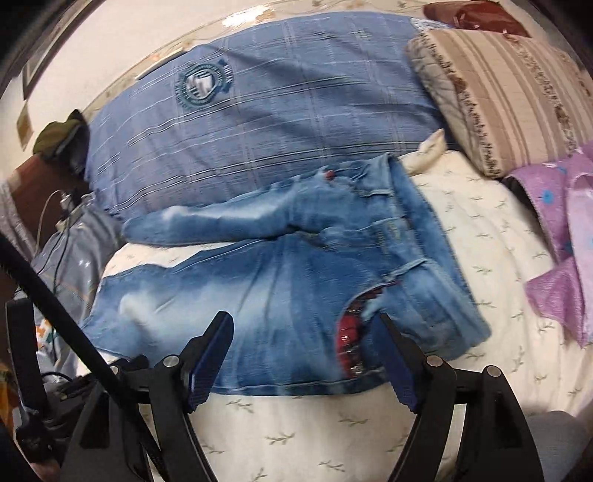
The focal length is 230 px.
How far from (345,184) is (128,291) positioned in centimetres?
42.1

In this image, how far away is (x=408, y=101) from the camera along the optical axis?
36.8 cm

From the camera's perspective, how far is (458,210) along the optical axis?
0.30 meters

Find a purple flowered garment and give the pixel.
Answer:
(563, 237)

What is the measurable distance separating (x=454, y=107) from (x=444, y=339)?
1.292 ft

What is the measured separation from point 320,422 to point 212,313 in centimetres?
17.0

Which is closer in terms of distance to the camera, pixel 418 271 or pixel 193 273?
pixel 418 271

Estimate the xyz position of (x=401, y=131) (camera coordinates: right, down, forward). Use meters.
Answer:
(0.214, -0.254, 0.398)

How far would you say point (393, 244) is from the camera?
25.1 centimetres

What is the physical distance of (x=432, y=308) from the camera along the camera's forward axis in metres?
0.17

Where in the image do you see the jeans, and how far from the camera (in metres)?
(297, 289), 0.241 metres

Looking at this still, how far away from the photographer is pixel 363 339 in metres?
0.18

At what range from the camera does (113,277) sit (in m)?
0.34

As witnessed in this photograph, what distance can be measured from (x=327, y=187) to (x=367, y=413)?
331mm

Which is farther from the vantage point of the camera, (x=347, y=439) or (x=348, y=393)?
(x=348, y=393)

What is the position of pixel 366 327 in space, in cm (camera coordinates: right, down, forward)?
(5.9, 6.7, 19.1)

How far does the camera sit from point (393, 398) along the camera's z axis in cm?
14.8

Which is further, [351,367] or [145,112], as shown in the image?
[145,112]

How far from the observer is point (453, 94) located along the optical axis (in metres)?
0.26
